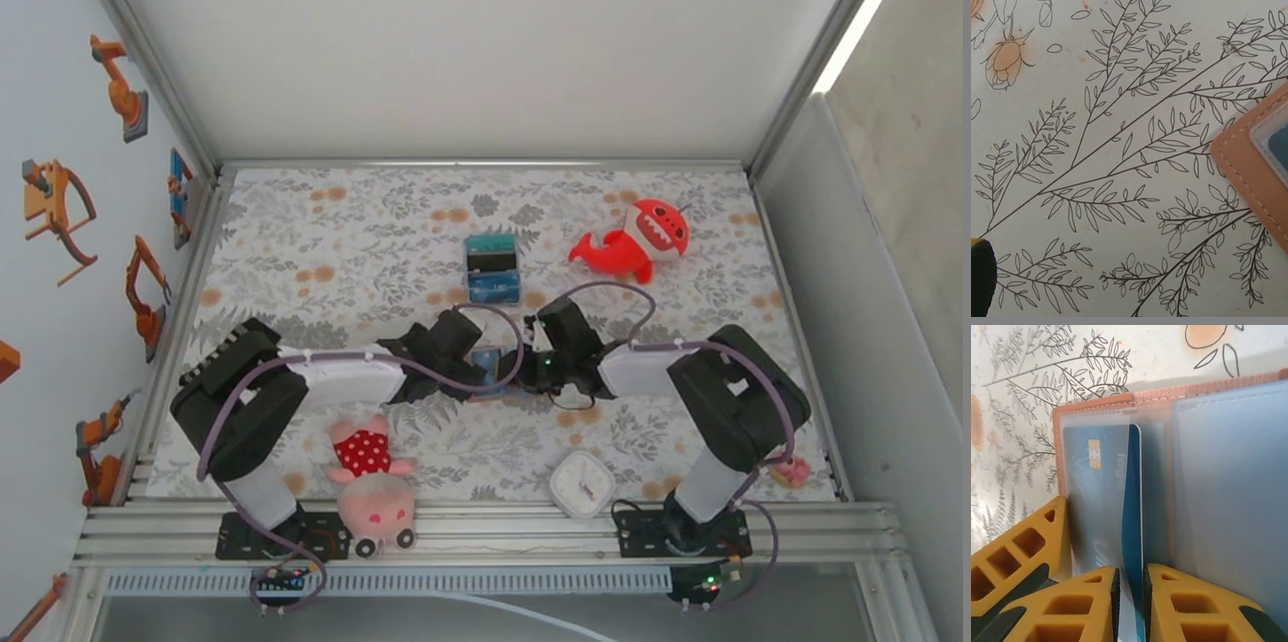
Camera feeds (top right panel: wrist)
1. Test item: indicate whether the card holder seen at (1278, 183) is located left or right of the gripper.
I'd say right.
